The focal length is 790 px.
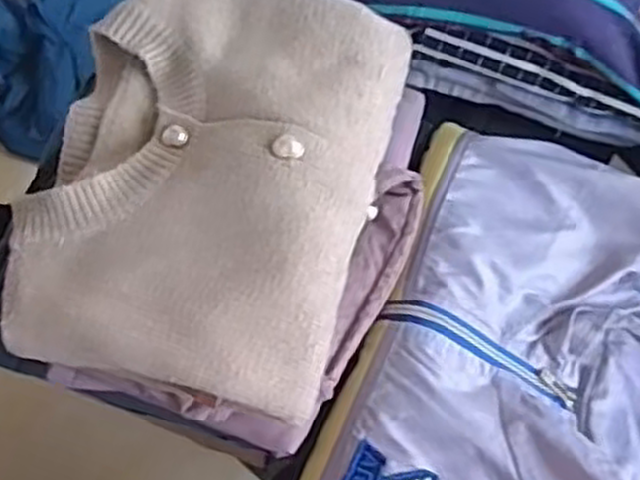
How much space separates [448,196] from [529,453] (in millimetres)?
173

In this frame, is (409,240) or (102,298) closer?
(102,298)

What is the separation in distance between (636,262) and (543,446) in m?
0.158

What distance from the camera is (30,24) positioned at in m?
1.203

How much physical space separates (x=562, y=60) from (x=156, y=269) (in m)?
0.315

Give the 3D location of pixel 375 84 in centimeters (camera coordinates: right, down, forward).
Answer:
(3.4, -9.5, 48.9)

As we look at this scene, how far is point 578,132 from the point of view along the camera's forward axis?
23.02 inches

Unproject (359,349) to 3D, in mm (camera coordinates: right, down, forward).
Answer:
(25, 70, 506)

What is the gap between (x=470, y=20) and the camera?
0.530 m

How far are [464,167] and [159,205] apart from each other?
0.222 meters

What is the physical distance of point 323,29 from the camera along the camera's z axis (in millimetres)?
500

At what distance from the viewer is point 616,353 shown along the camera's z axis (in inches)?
21.08

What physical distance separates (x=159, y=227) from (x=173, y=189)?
0.024 meters

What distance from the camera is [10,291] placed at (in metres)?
0.421

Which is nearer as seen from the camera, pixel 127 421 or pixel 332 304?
pixel 332 304

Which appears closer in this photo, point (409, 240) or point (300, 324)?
point (300, 324)

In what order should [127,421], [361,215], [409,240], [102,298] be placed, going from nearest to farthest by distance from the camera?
[102,298] < [361,215] < [409,240] < [127,421]

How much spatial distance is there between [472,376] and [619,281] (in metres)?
0.138

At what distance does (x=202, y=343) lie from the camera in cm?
40.6

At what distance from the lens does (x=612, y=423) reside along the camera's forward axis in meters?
0.515

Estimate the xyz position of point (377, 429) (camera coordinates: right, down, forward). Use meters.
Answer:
(0.033, 0.111, 0.466)

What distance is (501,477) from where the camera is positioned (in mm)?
462

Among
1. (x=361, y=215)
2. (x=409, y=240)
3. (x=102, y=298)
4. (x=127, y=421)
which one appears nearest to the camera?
(x=102, y=298)
